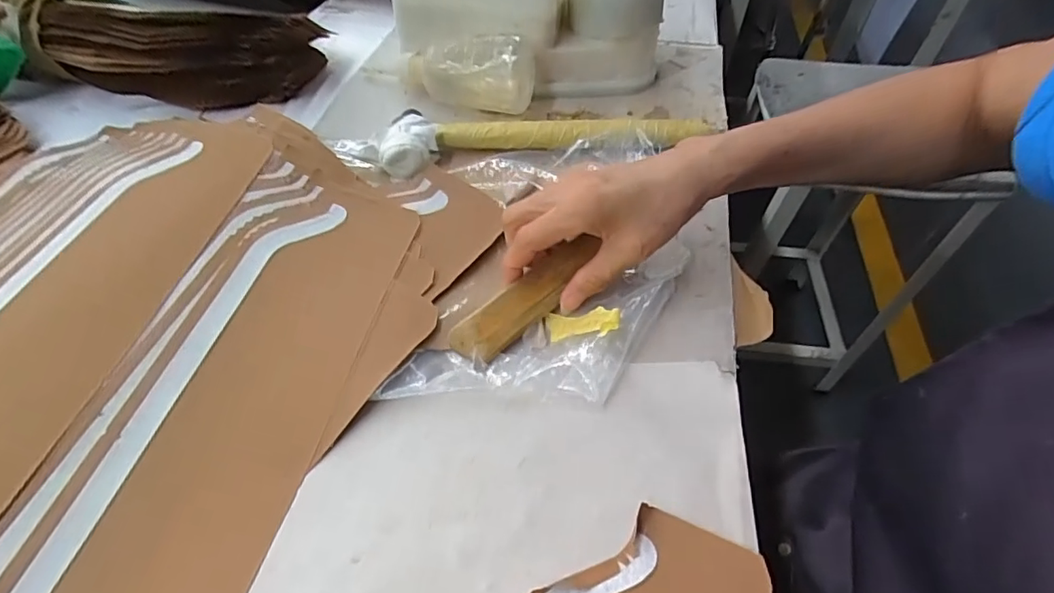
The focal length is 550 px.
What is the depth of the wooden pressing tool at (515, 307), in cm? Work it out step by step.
Edge pixels: (460, 353), (599, 238)
True span across the view ~ 11.9 cm
Span in pixels = sqrt((599 - 460)**2 + (353 - 238)**2) = 180 px
Depth = focal length * true span / span in pixels = 550 * 11.9 / 180 = 36.4 cm
